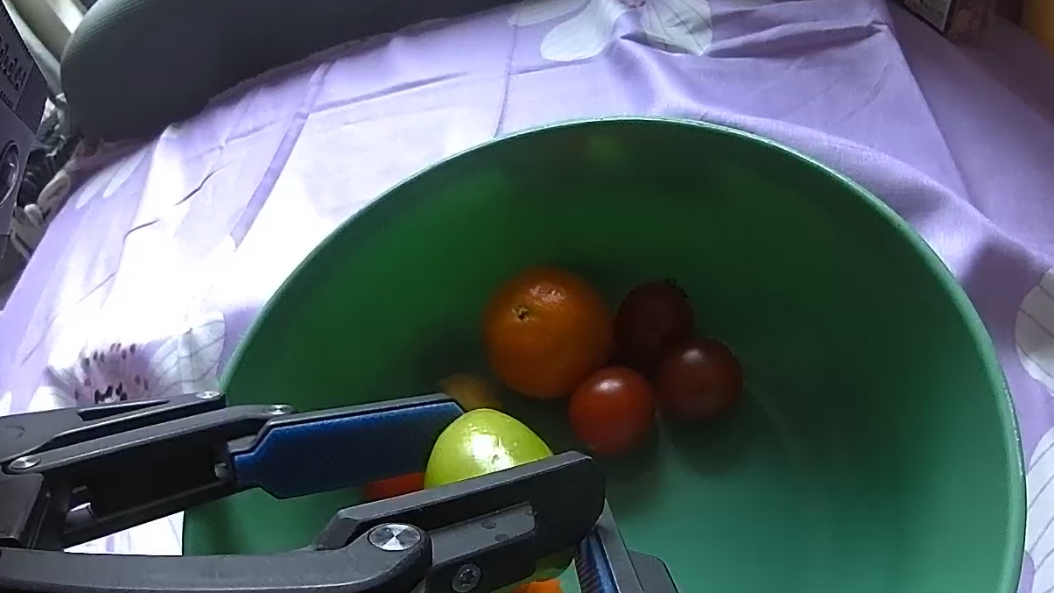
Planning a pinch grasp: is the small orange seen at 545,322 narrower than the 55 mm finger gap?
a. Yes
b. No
a
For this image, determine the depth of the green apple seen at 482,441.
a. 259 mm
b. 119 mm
b
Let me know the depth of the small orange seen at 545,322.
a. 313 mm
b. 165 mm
b
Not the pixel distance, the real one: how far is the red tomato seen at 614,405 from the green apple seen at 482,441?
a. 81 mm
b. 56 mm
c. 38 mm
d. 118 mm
b
